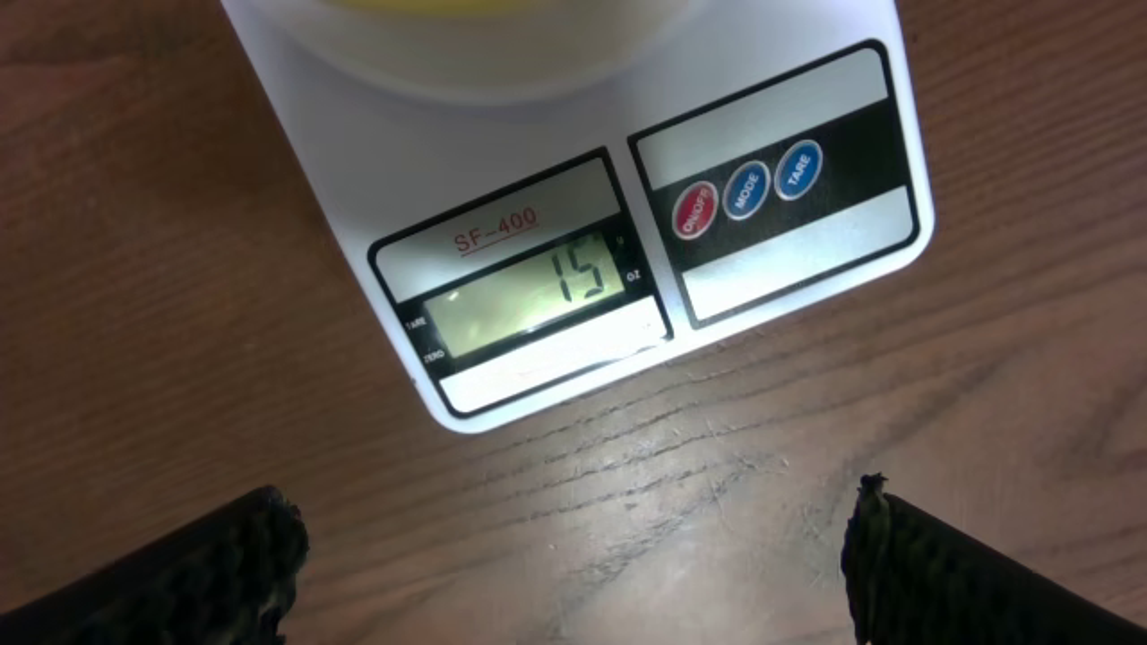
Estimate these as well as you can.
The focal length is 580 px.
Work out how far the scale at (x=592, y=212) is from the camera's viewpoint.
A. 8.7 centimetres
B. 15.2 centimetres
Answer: B. 15.2 centimetres
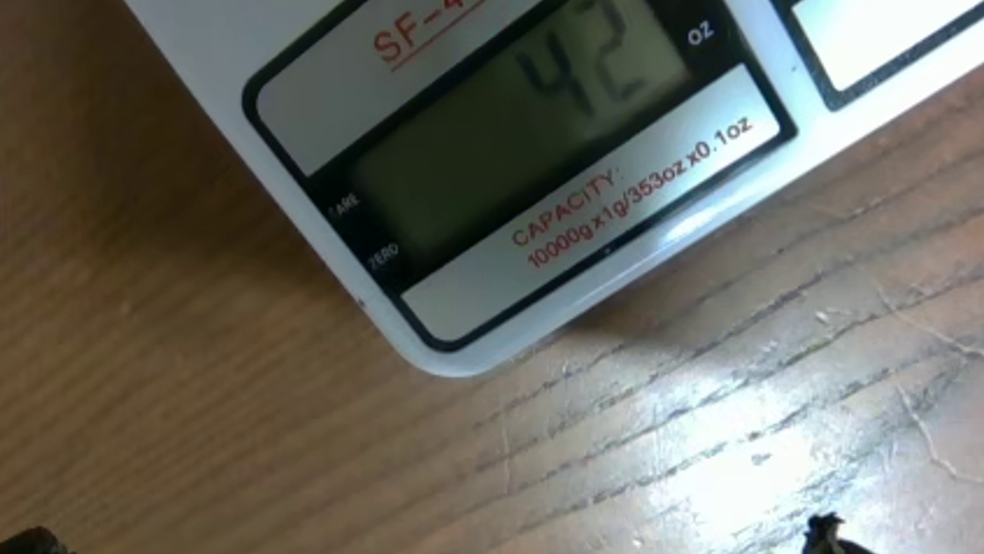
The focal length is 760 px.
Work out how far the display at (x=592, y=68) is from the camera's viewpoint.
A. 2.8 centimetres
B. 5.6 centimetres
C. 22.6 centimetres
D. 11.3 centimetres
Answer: D. 11.3 centimetres
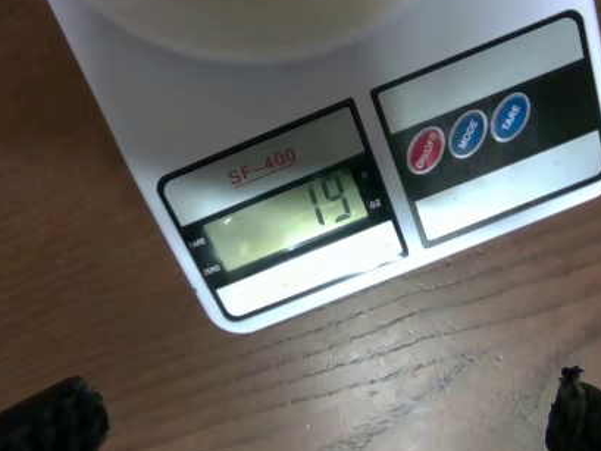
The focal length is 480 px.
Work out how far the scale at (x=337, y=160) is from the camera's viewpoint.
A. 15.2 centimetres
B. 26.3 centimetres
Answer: A. 15.2 centimetres
